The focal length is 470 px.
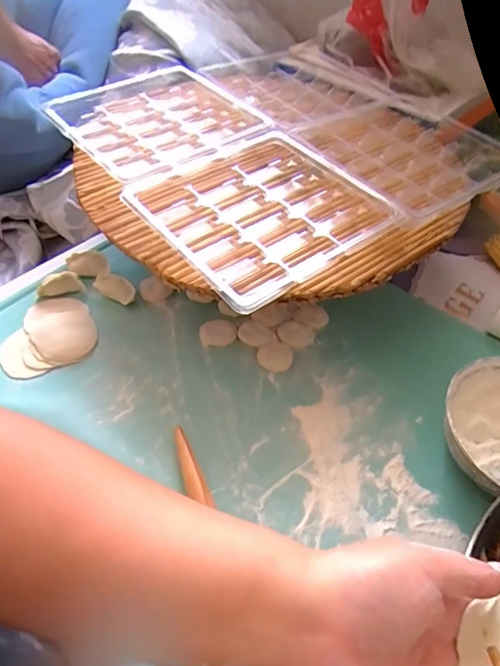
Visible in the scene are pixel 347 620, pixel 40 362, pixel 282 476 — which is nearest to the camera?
pixel 347 620

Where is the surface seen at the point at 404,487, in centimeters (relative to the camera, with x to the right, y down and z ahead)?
(14.3, 14.3, 43.9)

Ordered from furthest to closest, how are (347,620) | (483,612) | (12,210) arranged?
(12,210)
(483,612)
(347,620)

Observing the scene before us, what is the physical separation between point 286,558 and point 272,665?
41mm

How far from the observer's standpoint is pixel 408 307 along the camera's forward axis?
60.2 cm

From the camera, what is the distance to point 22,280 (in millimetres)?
580

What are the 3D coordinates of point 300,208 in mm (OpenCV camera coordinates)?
(53, -132, 503)

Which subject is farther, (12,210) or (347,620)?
(12,210)

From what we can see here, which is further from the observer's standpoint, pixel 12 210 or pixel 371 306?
pixel 12 210

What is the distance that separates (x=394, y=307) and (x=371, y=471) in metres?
0.233

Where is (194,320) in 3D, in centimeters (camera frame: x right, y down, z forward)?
(-6.4, -1.5, 54.7)

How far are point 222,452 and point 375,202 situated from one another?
0.988 ft

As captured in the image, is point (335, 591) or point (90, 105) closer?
point (335, 591)

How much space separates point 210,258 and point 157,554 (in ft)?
0.994

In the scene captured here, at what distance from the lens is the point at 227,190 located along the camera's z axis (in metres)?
0.520

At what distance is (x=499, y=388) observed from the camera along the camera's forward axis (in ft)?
1.574

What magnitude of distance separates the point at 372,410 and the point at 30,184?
0.579 m

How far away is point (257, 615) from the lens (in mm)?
201

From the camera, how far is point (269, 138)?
21.51 inches

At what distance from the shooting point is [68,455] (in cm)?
23.0

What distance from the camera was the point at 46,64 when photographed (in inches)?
29.07

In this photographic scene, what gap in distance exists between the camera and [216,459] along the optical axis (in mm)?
441

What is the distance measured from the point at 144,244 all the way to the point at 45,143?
0.356 meters
